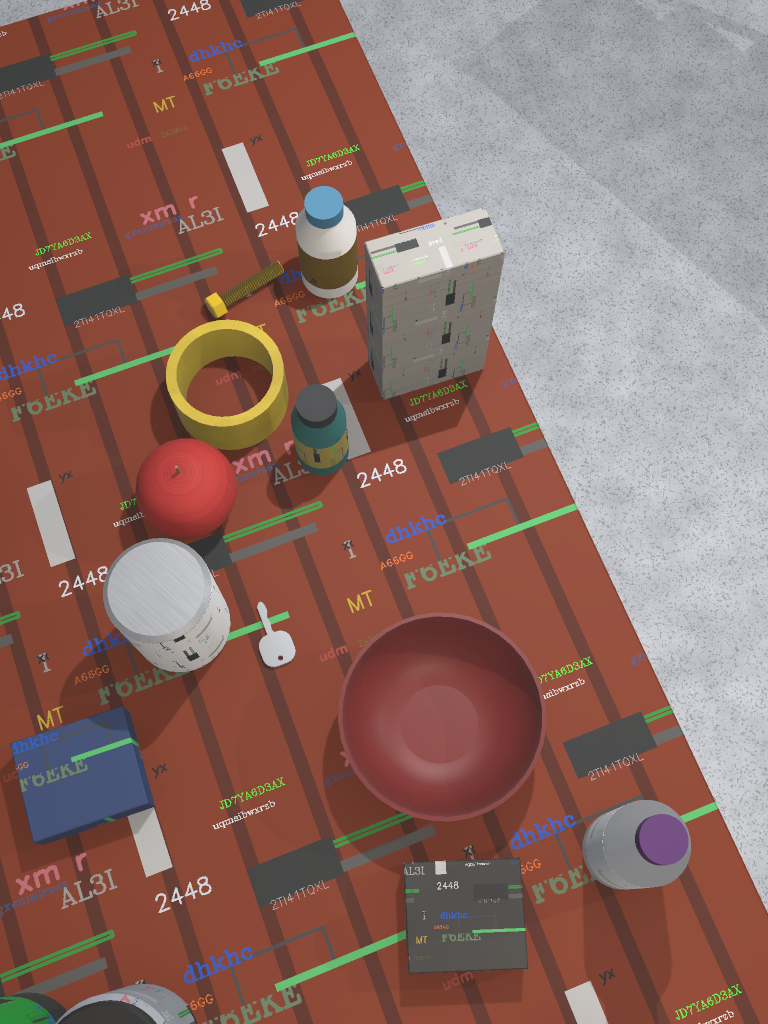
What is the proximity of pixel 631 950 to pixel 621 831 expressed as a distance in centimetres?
13.4

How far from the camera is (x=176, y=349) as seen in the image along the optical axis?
91.2 centimetres

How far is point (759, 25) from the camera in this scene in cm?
186.5

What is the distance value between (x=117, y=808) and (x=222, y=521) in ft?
0.73

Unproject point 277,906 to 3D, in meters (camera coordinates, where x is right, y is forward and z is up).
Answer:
(-0.076, 0.823, -0.281)

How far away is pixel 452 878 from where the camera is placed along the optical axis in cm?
80.1

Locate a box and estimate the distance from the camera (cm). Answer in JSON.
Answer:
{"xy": [81, 775], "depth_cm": 82.4}

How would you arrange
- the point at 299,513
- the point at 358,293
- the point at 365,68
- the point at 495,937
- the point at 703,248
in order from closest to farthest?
the point at 495,937 < the point at 299,513 < the point at 358,293 < the point at 365,68 < the point at 703,248

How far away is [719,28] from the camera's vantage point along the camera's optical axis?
6.112ft

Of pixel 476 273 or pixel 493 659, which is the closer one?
pixel 476 273

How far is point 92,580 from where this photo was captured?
901 millimetres

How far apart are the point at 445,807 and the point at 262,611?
203mm

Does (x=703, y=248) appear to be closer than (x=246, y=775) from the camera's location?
No

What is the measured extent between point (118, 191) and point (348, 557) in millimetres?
393

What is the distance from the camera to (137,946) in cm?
81.4

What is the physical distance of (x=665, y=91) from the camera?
1823 mm

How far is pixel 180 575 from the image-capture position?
78.8 cm

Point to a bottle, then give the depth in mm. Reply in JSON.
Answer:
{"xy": [327, 244], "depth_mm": 907}

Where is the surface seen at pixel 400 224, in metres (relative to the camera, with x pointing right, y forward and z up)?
(0.014, 1.004, 0.250)
